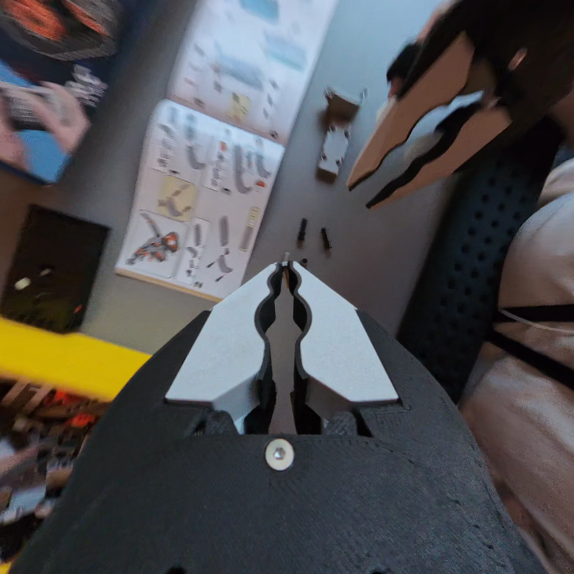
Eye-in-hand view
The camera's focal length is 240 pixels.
- point (227, 196) → point (432, 265) length (centimetres): 24.2
- measured depth of point (432, 265) (centimetres): 28.0
- camera-to-point (227, 196) distance (centimetres): 24.8
- lens-to-point (569, 571) distance (centimetres): 18.5
